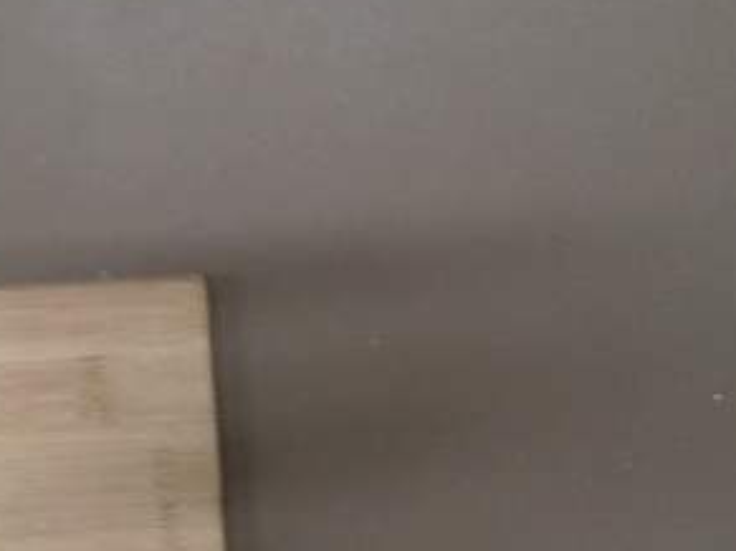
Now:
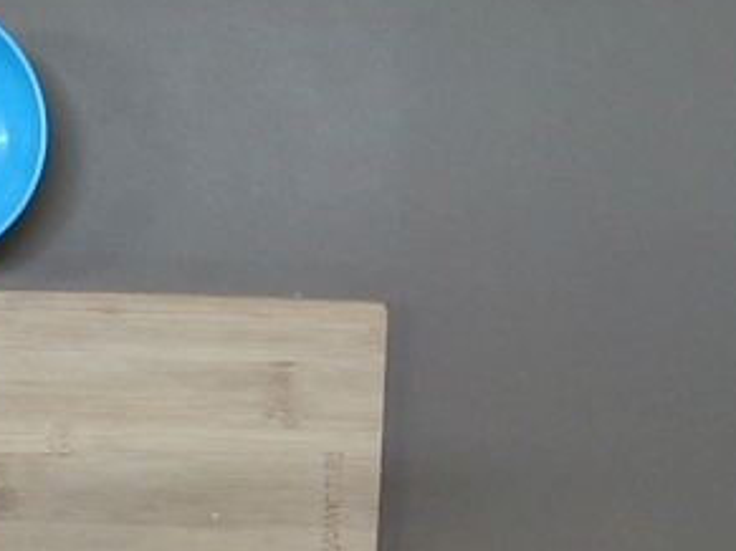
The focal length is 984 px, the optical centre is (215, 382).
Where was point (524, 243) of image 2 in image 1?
[362, 192]
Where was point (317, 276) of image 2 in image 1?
[125, 252]
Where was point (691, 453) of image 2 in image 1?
[574, 414]
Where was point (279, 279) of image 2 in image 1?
[82, 259]
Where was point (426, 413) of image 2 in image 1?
[266, 394]
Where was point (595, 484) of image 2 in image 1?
[466, 455]
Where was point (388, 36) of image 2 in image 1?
out of view
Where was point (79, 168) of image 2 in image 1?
out of view
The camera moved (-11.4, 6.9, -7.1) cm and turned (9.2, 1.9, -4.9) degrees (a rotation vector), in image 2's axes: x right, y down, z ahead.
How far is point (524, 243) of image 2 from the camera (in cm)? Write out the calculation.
In image 1: (362, 192)
Lens distortion: small
Without the rotation = (362, 192) rotated by (-9.2, -1.9, 4.9) degrees = (335, 364)
Parallax in x = 335 - 524 = -189 px
Pixels from centre = 335 - 215 = 120 px
Depth = (focal length · move right - pixels from centre · move ahead) / parallax = (984 · (-11.4) - 120 · (-7.1)) / (-189) = (-11217.6 - (-852)) / (-189) = -10365.6 / (-189) = 54.8 cm
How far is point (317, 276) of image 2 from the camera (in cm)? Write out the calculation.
In image 1: (125, 252)
Lens distortion: small
Without the rotation = (125, 252) rotated by (-9.2, -1.9, 4.9) degrees = (98, 402)
Parallax in x = 98 - 317 = -219 px
Pixels from centre = 98 - 215 = -117 px
Depth = (focal length · move right - pixels from centre · move ahead) / parallax = (984 · (-11.4) - (-117) · (-7.1)) / (-219) = (-11217.6 - 830.7) / (-219) = -12048.3 / (-219) = 55.0 cm
